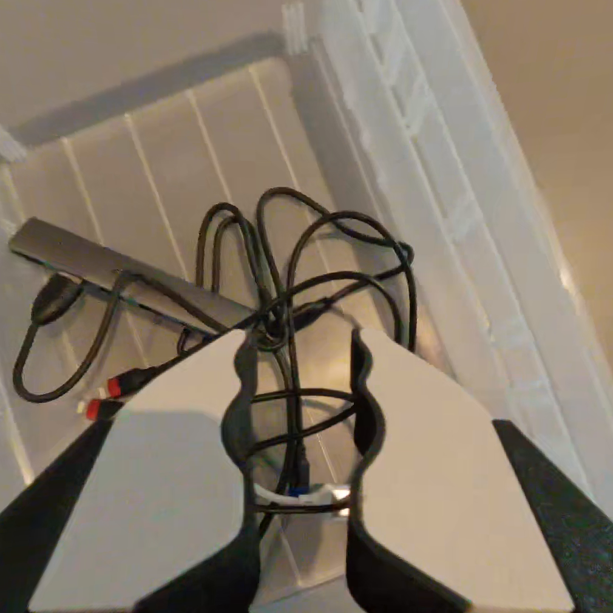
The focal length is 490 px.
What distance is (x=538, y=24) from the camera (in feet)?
0.910

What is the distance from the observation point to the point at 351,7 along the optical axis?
229 millimetres

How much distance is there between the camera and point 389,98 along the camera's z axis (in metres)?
0.221

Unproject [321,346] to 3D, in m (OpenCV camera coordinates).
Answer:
(0.008, 0.023, 0.248)

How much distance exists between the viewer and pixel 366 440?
0.326 ft

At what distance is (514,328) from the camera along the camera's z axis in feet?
0.581

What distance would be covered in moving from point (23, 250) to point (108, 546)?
21.9 cm

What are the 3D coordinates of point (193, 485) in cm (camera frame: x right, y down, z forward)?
(-1.8, 3.0, 7.5)

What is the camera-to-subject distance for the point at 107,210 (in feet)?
0.869

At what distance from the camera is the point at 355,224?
0.258m

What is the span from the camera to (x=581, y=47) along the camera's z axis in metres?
0.274

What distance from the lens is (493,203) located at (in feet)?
0.567

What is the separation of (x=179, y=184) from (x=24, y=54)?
8.0 cm

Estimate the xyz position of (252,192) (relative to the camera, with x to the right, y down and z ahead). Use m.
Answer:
(-0.028, -0.055, 0.264)
